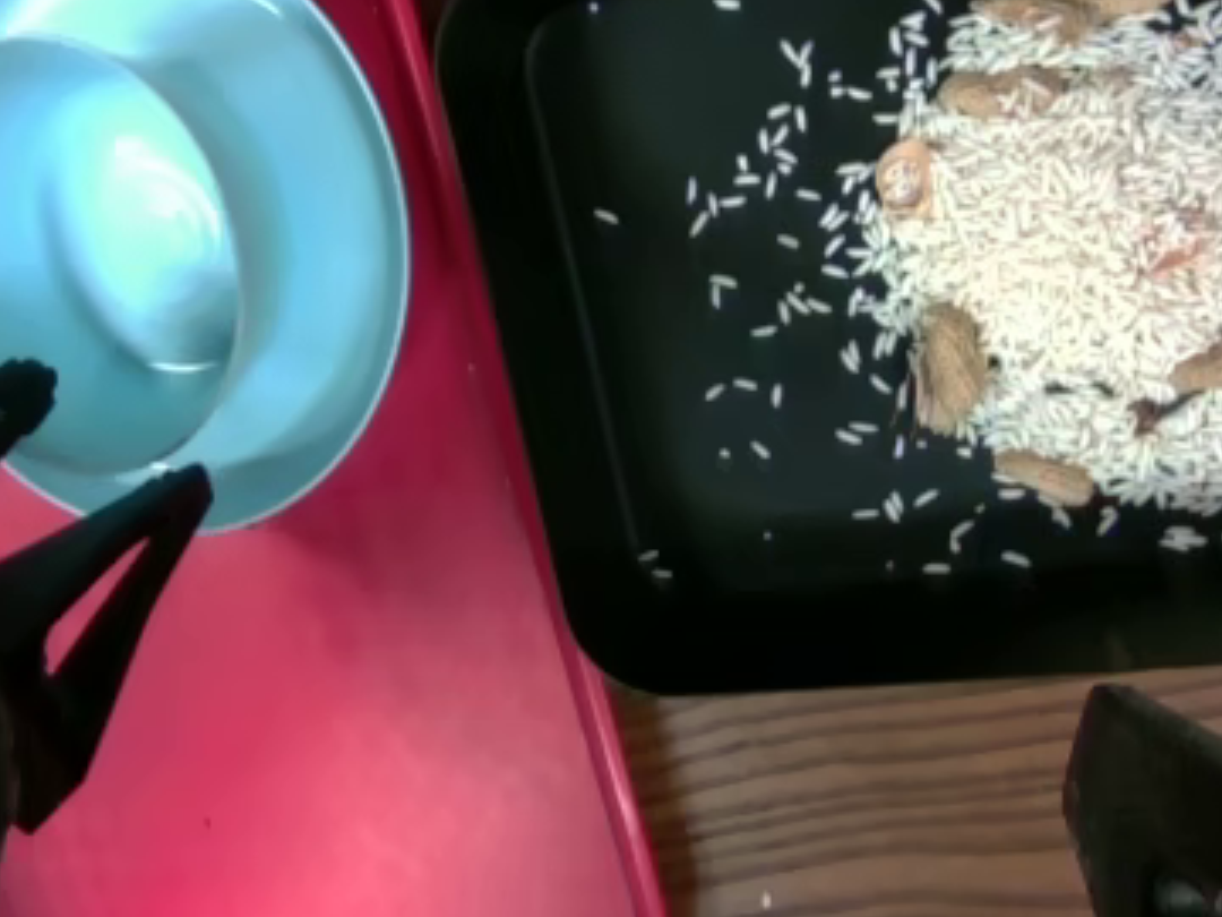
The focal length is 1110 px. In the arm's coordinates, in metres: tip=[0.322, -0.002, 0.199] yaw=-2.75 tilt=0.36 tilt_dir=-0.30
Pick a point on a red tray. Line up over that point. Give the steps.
Red tray: at (358, 786)
Going straight down, the gripper lands at: (764, 316)
Offset right in the picture ≈ -0.125 m
Offset up in the picture ≈ -0.166 m
Picture right, in the arm's axes = (cos(yaw), sin(yaw)) = (cos(-2.75), sin(-2.75)) = (-0.924, -0.382)
Picture up, in the arm's axes = (-sin(yaw), cos(yaw)) = (0.382, -0.924)
Move = offset right × picture right + offset up × picture up = -0.125 × (-0.924, -0.382) + (-0.166) × (0.382, -0.924) = (0.052, 0.201) m
Target = tip + move = (0.322, -0.002) + (0.052, 0.201) = (0.374, 0.199) m
Distance to move = √(0.052² + 0.201²) = 0.208 m
Lined up before the move (within 0.02 m)? 0.208 ≥ 0.02, so no
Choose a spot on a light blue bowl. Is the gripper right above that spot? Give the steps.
Light blue bowl: at (147, 202)
Going straight down, the gripper lands at: (764, 316)
Offset right in the picture ≈ -0.187 m
Offset up in the picture ≈ 0.024 m
Picture right, in the arm's axes = (cos(yaw), sin(yaw)) = (cos(-2.75), sin(-2.75)) = (-0.924, -0.382)
Picture up, in the arm's axes = (-sin(yaw), cos(yaw)) = (0.382, -0.924)
Move = offset right × picture right + offset up × picture up = -0.187 × (-0.924, -0.382) + 0.024 × (0.382, -0.924) = (0.182, 0.049) m
Target = tip + move = (0.322, -0.002) + (0.182, 0.049) = (0.504, 0.047) m
Distance to move = √(0.182² + 0.049²) = 0.188 m
Lined up (within 0.02 m)? 0.188 ≥ 0.02, so no
